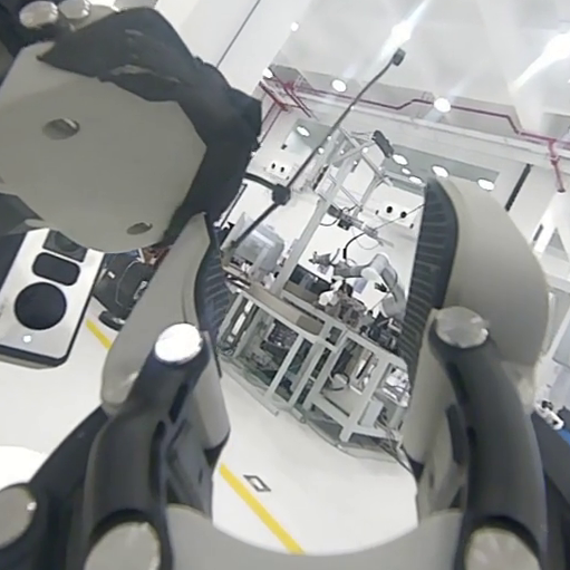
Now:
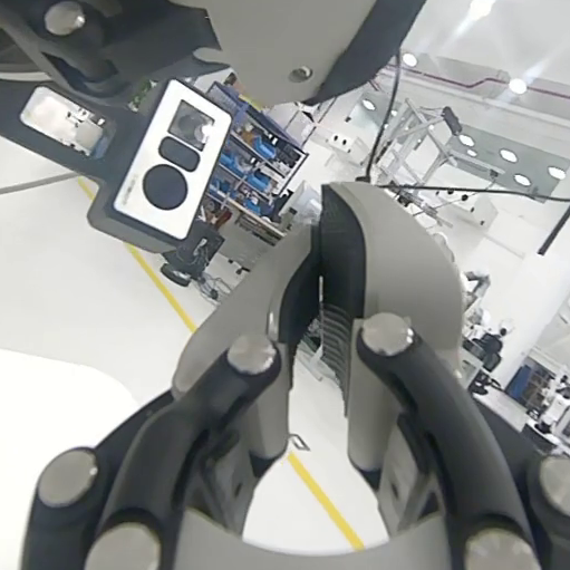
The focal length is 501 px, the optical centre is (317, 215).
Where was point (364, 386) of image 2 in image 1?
moved
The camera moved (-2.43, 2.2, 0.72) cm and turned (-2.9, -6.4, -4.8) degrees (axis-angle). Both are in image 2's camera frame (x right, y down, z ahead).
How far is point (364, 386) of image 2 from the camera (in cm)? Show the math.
Same point in image 1: it moved, so can't triangulate
Estimated depth: about 8.7 cm
